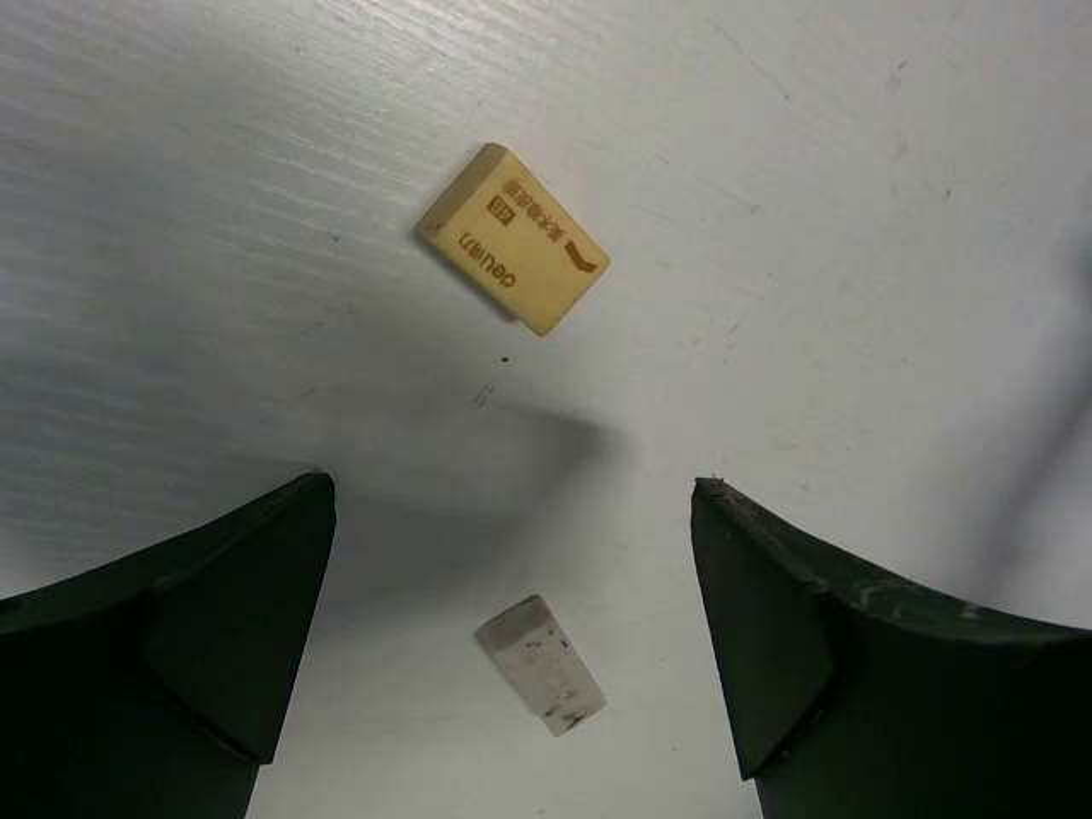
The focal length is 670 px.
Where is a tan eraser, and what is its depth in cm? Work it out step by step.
Pixel: (512, 261)
Edge pixels: (452, 182), (578, 297)
Span in pixels = √((578 − 452)² + (297 − 182)²) = 171 px
Physical span ≈ 3.4 cm
Distance = focal length × physical span ÷ span in pixels = 670 × 3.4 ÷ 171 = 13.3 cm
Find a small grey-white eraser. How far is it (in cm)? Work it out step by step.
Pixel: (540, 664)
Edge pixels: (510, 686), (572, 647)
Span in pixels = √((572 − 510)² + (686 − 647)²) = 73 px
Physical span ≈ 2.2 cm
Distance = focal length × physical span ÷ span in pixels = 670 × 2.2 ÷ 73 = 20.2 cm
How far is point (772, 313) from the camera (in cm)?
17.9
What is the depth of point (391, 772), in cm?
21.3
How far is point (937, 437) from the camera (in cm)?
23.8
